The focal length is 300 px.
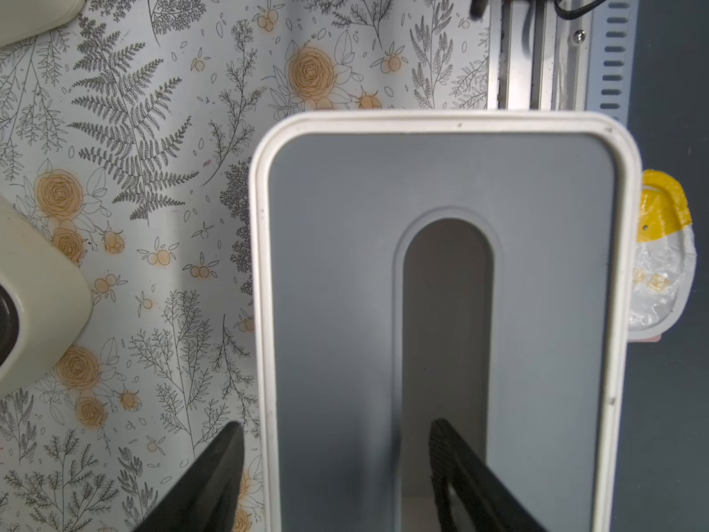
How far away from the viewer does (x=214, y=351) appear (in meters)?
0.269

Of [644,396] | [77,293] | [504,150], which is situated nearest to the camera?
[504,150]

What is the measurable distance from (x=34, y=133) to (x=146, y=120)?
0.094m

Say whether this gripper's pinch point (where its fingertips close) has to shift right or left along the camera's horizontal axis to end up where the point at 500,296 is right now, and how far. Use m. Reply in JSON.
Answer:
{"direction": "right", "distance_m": 0.054}

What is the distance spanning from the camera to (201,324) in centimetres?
26.5

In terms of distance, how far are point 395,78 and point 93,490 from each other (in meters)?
0.457

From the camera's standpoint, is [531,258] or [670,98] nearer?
[531,258]

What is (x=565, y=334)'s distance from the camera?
10.5 cm

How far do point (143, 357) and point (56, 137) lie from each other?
191 mm

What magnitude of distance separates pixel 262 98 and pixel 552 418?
27.2 cm

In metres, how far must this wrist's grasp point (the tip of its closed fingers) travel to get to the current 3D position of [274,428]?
0.020

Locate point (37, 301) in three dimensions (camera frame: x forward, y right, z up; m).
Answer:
(0.189, -0.219, -0.023)

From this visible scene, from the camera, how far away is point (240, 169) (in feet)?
0.829

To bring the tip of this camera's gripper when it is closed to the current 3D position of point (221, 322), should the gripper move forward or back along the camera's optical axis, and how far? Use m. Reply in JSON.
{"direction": "forward", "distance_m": 0.171}

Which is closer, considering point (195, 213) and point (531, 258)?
point (531, 258)

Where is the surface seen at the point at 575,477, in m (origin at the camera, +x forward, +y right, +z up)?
(0.112, 0.077, -0.070)

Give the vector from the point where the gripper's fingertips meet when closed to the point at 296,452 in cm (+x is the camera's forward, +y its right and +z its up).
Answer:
(0.4, -1.3, -0.9)

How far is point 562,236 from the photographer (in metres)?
0.100

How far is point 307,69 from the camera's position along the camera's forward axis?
249 millimetres

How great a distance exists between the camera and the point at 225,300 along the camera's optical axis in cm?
26.5

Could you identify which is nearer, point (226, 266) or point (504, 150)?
point (504, 150)

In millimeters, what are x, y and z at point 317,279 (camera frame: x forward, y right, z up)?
(94, -12, -4)

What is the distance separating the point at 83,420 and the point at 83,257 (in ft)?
0.474

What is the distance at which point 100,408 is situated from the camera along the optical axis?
263mm

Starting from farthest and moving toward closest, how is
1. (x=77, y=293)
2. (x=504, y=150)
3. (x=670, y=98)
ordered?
(x=670, y=98) → (x=77, y=293) → (x=504, y=150)

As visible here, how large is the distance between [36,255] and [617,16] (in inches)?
19.80

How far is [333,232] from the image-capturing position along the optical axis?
0.303 feet
